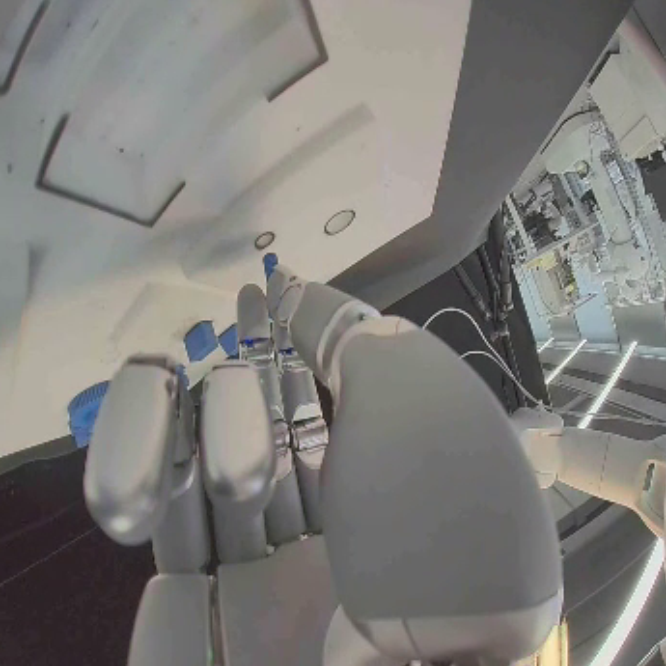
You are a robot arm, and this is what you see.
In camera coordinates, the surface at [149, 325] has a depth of five inches.
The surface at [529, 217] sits one hundred six inches from the camera.
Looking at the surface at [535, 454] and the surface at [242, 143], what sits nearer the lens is the surface at [242, 143].
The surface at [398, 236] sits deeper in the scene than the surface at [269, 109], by seven inches.
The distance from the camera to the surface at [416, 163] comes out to six inches.
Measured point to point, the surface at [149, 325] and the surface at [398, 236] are nine inches apart.
